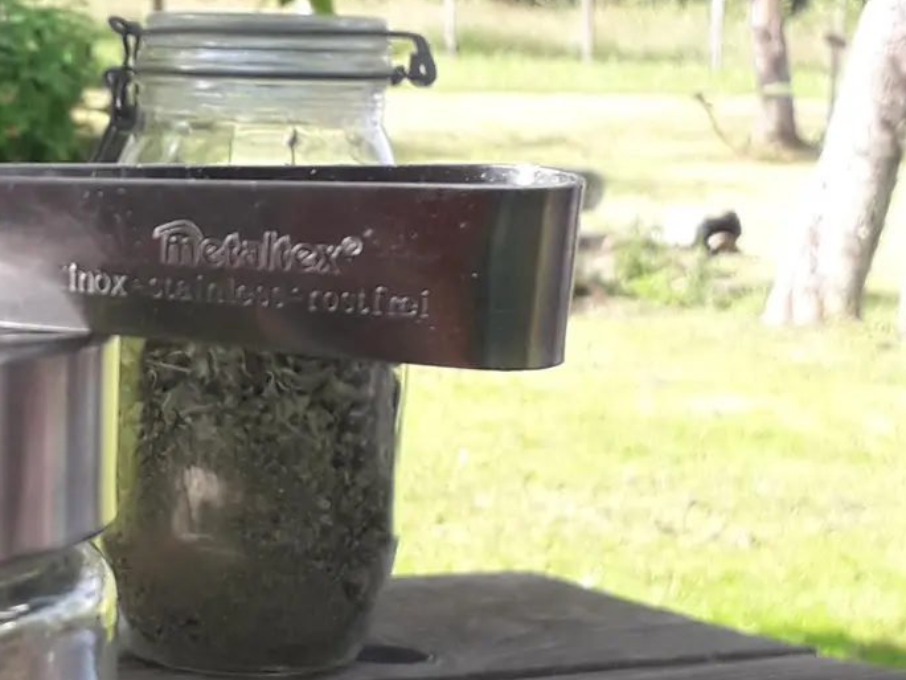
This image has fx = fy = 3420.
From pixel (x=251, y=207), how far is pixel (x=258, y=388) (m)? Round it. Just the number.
0.30
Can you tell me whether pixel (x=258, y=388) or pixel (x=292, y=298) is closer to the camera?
pixel (x=292, y=298)
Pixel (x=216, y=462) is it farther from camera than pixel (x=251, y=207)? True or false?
true
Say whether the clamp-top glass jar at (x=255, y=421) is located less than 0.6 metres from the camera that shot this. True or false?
false
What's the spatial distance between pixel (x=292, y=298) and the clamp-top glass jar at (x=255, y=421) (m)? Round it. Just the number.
0.30
